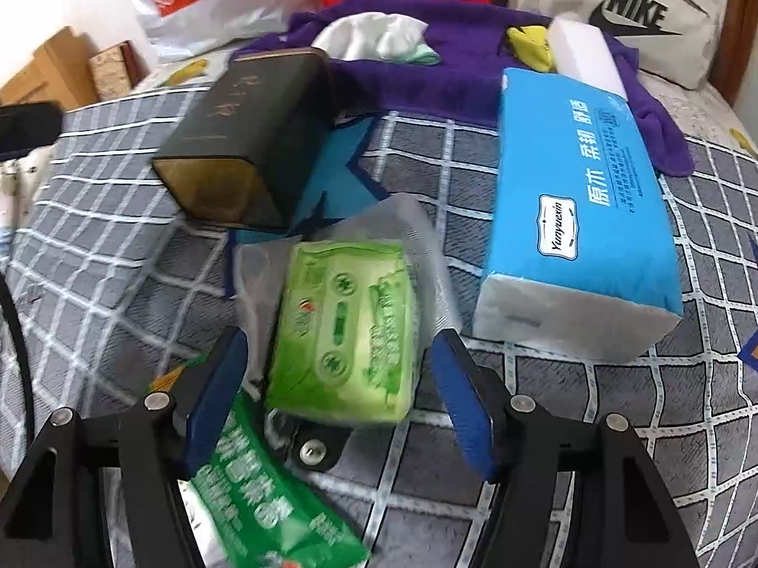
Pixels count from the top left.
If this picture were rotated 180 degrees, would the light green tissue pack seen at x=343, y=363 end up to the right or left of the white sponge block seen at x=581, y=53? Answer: Right
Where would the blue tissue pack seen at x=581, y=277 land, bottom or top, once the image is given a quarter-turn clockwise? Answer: Bottom
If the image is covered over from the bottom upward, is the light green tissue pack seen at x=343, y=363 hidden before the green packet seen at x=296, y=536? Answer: No
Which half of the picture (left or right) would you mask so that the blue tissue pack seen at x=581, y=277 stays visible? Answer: Left
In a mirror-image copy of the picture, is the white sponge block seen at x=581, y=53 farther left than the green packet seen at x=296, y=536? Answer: Yes
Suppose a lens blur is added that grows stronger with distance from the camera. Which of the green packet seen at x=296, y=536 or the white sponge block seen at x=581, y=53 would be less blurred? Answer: The green packet
